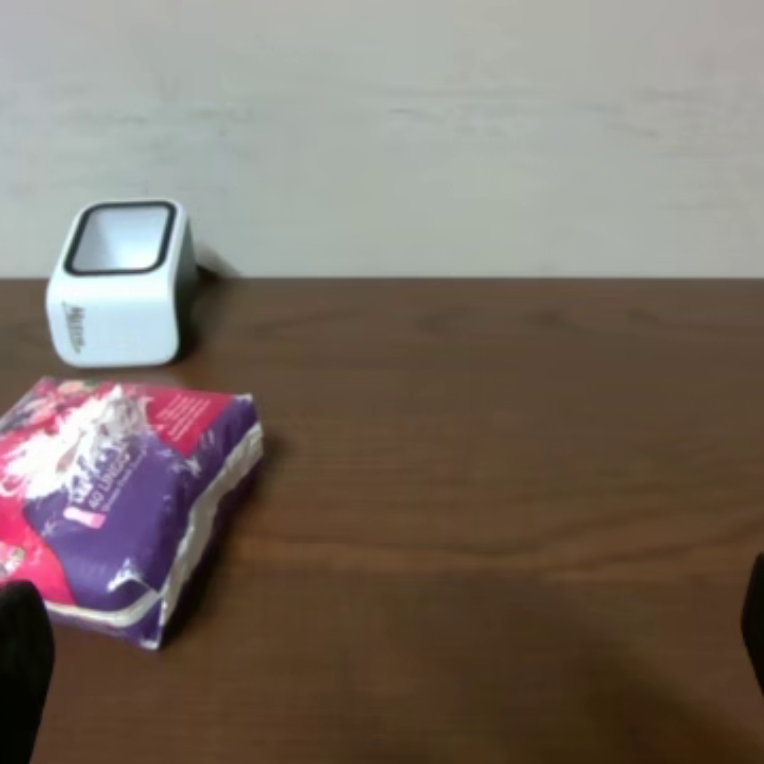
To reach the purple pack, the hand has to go left.
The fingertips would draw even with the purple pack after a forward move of 6.3 inches.
